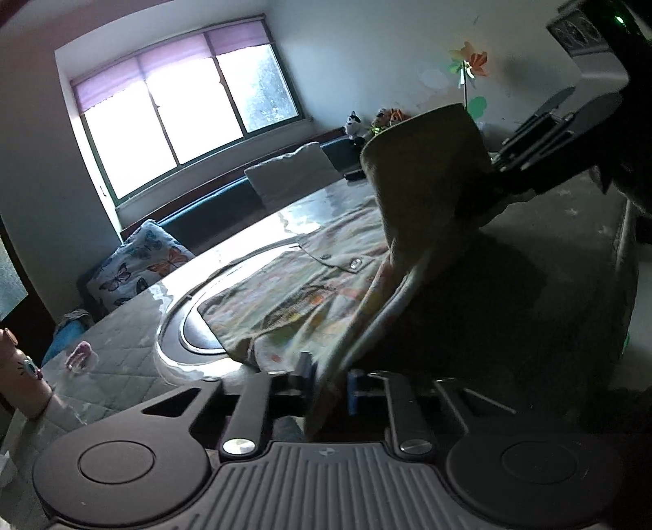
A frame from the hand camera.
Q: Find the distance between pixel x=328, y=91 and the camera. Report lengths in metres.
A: I'd estimate 2.393 m.
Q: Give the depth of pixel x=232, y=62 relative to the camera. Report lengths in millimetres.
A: That's 2338 mm.
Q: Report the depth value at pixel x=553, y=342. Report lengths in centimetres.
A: About 15.1 cm from the camera.
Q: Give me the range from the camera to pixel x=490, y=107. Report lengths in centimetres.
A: It's about 136.4 cm away.
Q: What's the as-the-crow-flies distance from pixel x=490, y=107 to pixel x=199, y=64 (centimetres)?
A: It's about 261.7 cm.
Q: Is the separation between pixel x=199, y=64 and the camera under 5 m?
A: Yes.
